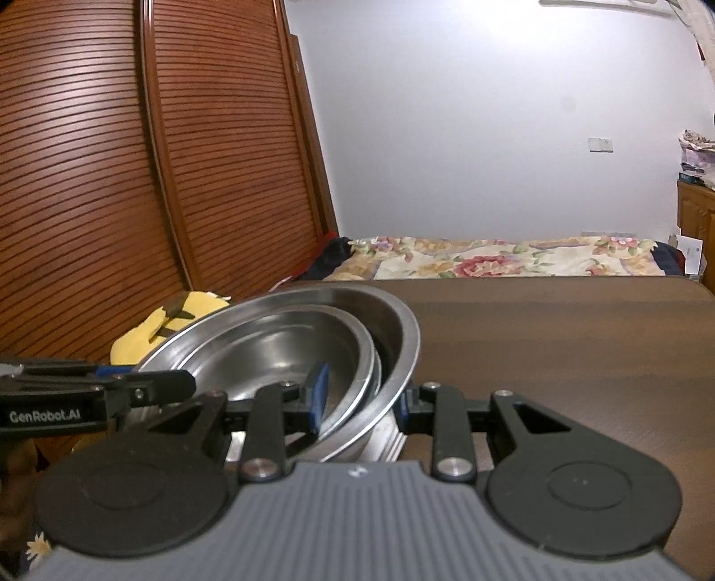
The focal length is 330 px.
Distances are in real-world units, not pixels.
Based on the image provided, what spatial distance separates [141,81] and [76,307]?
2.222 feet

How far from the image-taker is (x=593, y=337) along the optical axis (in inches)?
10.06

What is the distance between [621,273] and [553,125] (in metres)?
1.209

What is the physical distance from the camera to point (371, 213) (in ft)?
7.842

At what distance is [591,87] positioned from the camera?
133.8cm

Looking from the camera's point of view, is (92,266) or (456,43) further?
(456,43)

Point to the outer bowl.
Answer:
(401, 331)

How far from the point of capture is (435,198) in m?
2.137

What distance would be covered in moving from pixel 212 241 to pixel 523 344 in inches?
37.57

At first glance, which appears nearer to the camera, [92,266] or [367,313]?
[367,313]

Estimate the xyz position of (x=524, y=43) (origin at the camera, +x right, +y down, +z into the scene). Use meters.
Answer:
(1.016, -1.541, 1.402)

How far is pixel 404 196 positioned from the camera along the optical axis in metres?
2.225

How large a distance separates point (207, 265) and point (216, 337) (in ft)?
2.811

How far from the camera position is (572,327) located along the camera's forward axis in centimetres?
28.1

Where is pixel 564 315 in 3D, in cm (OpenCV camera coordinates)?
(21.7, 2.3, 30.2)

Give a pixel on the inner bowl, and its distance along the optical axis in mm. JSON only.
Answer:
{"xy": [277, 349], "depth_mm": 199}

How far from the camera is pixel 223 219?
1007mm

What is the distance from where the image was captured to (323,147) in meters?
2.325

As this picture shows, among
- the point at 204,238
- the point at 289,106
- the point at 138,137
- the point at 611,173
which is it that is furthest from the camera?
the point at 611,173
